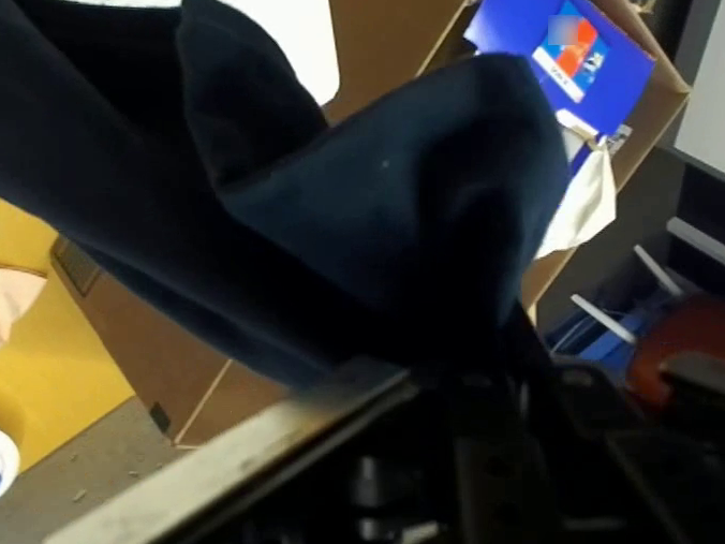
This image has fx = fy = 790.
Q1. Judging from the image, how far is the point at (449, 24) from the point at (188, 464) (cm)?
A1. 45.4

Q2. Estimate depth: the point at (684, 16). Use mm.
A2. 2506

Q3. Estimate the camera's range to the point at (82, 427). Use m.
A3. 0.886

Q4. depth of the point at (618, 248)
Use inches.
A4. 123.0

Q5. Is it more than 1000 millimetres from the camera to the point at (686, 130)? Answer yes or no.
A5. yes

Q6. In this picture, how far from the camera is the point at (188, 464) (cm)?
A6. 10.3

